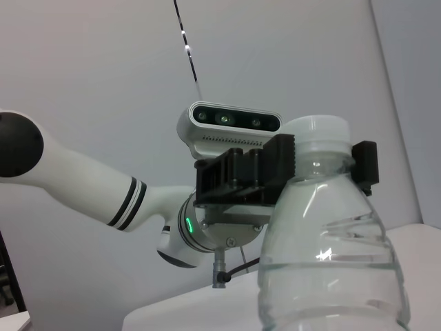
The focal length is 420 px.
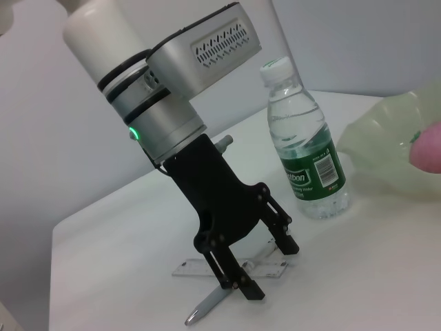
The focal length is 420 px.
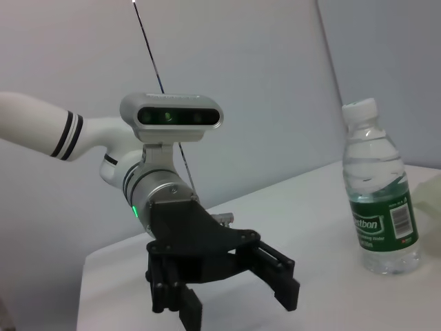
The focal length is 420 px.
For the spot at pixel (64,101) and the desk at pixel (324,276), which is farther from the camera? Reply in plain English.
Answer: Looks like the spot at pixel (64,101).
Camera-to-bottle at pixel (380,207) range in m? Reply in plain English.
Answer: The camera is 0.41m from the bottle at pixel (380,207).
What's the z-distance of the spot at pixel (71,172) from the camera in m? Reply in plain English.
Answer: The camera is 0.77m from the spot at pixel (71,172).
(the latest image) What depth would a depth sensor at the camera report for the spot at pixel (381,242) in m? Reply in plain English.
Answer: Approximately 0.42m.
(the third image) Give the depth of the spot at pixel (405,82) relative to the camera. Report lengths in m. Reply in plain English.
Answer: Estimated at 0.71m.
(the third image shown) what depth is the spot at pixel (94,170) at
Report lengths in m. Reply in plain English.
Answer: The camera is 0.79m from the spot at pixel (94,170).
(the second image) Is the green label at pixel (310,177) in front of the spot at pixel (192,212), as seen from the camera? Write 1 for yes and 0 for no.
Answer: 1
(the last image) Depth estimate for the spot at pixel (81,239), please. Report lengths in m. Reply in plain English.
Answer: 0.80m, roughly.
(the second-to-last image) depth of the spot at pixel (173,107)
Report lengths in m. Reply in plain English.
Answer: It's about 0.33m away.
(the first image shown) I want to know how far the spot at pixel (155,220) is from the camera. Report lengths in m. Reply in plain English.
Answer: Approximately 0.77m.
